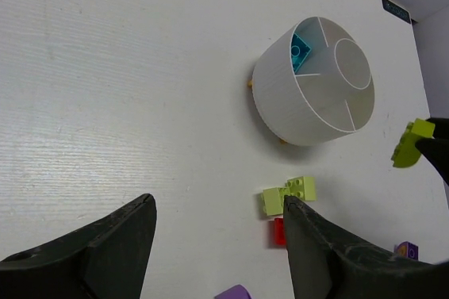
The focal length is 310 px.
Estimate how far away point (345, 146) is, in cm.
50.1
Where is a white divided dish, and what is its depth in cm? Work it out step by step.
Pixel: (319, 104)
Edges: (263, 120), (363, 53)
Span in pixels = sqrt((363 - 263)**2 + (120 - 53)**2) = 120 px
Actual span ~ 14.2 cm
Depth = focal length * actual span / span in pixels = 310 * 14.2 / 120 = 36.7 cm
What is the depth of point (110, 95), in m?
0.320
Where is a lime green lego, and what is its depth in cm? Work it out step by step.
Pixel: (405, 156)
Edges: (401, 167), (425, 121)
Span in pixels = sqrt((425 - 401)**2 + (167 - 121)**2) = 52 px
Actual span ~ 5.2 cm
Depth = focal length * actual span / span in pixels = 310 * 5.2 / 52 = 31.0 cm
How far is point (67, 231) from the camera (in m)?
0.275
